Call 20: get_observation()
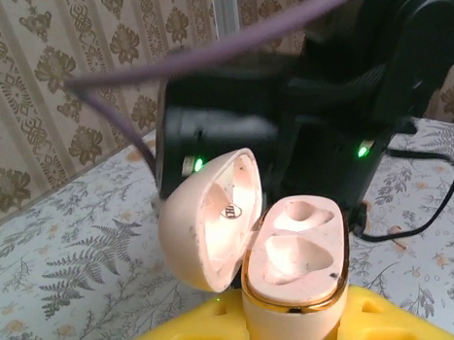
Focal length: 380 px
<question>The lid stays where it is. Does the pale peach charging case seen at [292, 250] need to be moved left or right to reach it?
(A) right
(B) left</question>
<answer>B</answer>
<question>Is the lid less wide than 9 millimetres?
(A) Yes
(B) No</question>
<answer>B</answer>
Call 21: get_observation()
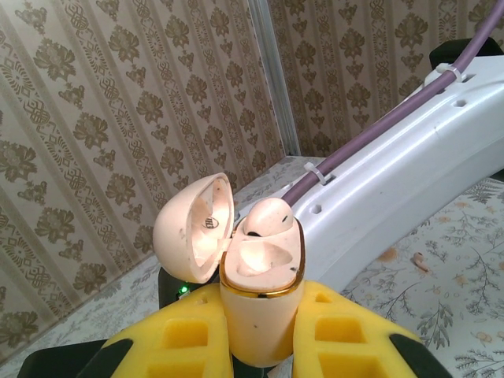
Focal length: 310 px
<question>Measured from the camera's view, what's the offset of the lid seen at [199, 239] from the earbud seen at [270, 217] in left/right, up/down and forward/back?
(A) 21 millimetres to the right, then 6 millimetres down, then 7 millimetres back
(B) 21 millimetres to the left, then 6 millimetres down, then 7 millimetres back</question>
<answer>B</answer>
